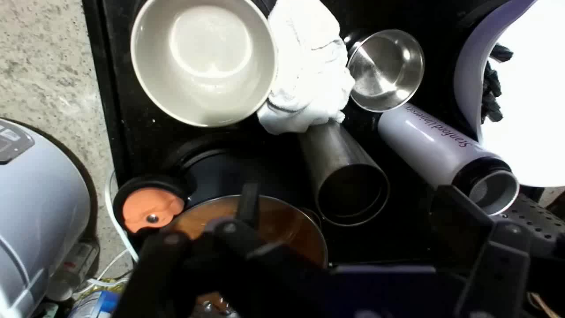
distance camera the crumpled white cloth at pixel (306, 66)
42.8 centimetres.
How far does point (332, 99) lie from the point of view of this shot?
44.5 centimetres.
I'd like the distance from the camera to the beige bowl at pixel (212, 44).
41.2 centimetres.
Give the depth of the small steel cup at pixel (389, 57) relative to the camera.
47.3 centimetres.
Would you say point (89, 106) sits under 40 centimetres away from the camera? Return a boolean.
False
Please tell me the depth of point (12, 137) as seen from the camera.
42.7 centimetres.
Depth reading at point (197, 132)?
48.6 centimetres.
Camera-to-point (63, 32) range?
44.4 centimetres.
